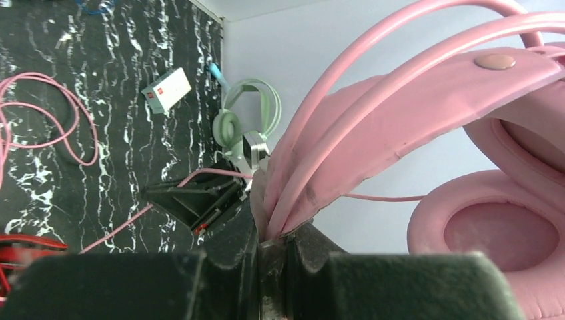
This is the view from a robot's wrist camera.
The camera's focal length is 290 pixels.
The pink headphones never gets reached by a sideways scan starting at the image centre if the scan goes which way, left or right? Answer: left
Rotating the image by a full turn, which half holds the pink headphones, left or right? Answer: right
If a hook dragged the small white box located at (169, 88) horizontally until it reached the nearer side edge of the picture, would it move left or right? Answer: left
